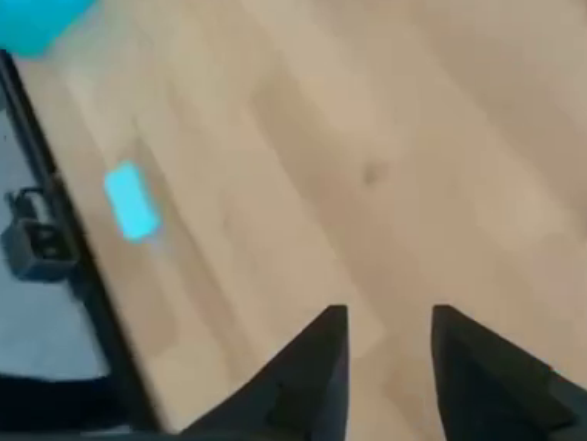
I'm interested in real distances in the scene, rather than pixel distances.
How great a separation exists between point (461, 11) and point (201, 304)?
0.300 meters

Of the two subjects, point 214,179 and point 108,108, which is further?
point 108,108

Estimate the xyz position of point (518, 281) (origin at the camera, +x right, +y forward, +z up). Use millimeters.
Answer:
(145, 302, -39)

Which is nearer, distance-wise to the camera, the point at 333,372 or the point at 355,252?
the point at 333,372

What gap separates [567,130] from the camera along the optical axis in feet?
1.012

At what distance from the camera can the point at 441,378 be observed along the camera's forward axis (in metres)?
0.094

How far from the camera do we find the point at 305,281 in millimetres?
369

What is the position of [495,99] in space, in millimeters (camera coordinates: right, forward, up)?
(141, 334, 85)

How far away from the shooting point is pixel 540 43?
12.92 inches

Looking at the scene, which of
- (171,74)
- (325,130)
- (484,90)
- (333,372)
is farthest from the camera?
(171,74)

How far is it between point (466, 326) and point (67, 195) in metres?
0.474

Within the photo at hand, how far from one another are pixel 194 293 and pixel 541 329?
0.858 feet

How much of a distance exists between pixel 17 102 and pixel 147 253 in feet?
0.754

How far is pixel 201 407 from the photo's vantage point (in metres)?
0.387

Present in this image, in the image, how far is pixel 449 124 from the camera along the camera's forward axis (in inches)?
13.58

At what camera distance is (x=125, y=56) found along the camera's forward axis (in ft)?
1.612

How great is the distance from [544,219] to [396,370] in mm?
140

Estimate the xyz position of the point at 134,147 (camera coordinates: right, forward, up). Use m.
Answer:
(-0.139, 0.465, 0.065)

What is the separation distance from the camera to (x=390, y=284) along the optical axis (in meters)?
0.340

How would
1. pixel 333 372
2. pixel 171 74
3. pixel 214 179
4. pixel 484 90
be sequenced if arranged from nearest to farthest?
pixel 333 372, pixel 484 90, pixel 214 179, pixel 171 74

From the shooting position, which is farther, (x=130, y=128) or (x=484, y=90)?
(x=130, y=128)

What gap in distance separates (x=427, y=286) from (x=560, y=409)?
0.278 m

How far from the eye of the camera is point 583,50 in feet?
1.031
